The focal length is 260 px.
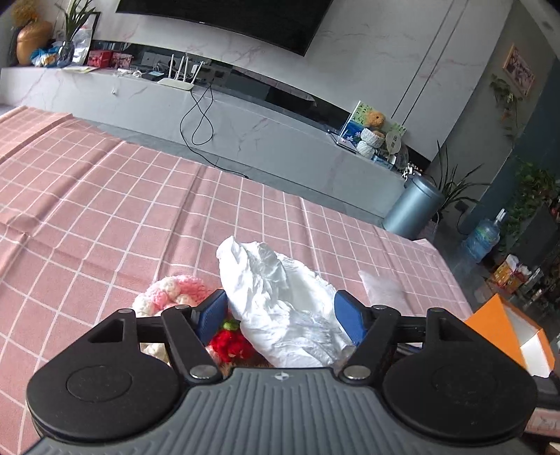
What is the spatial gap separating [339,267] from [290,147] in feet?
3.831

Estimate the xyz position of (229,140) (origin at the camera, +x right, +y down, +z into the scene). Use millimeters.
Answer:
(-289, -517, 1366)

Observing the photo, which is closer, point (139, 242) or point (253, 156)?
point (139, 242)

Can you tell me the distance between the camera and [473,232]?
2.034m

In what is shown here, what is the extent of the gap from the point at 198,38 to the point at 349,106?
1049 millimetres

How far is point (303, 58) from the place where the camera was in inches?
51.22

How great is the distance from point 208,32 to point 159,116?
0.609 m

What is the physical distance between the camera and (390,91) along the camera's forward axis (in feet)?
4.619

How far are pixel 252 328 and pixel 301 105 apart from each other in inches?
63.81

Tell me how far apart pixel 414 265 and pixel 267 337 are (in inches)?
17.49

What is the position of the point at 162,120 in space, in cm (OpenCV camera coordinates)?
(-67.0, -63.6, 125.9)

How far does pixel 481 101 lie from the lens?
137.5cm

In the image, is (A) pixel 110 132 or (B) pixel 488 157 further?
(B) pixel 488 157

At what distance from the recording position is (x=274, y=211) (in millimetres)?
414

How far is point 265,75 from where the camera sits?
1370 millimetres

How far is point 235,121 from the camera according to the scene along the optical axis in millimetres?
1304

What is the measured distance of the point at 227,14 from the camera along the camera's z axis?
3.396 feet

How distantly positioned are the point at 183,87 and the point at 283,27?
2.117ft

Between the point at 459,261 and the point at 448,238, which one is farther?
the point at 448,238

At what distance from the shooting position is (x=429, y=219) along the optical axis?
4.778 ft

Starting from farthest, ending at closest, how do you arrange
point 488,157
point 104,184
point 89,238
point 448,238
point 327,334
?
point 448,238 → point 488,157 → point 104,184 → point 89,238 → point 327,334

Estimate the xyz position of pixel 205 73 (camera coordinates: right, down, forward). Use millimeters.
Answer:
(-454, -961, 1302)

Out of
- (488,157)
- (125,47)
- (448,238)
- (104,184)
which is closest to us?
(104,184)
